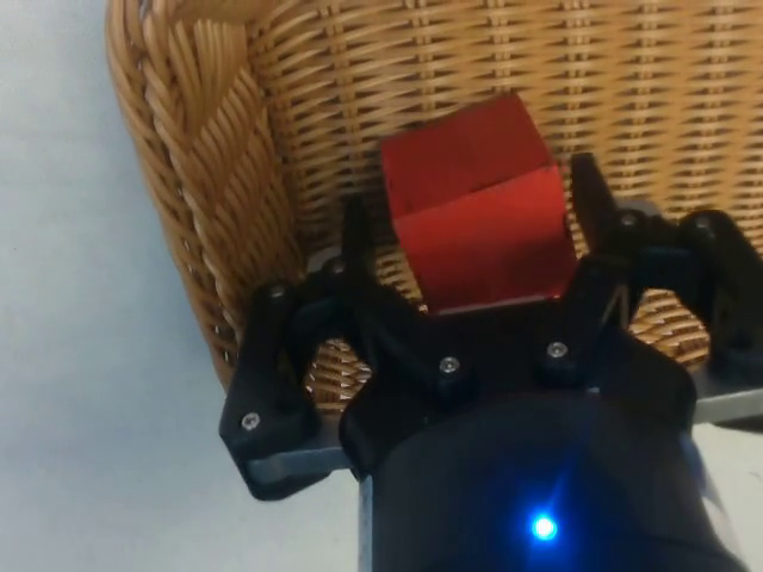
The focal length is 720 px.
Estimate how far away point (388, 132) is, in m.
0.250
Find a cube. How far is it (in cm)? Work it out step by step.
Pixel: (477, 198)
Edges: (392, 218), (563, 190)
Size in the image = √((563 - 392)² + (218 - 190)²) = 173 px
Actual size ≈ 5.0 cm
Depth = focal length × actual size / size in the image = 720 × 5.0 / 173 = 20.8 cm
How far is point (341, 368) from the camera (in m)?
0.286
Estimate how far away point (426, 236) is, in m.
0.214
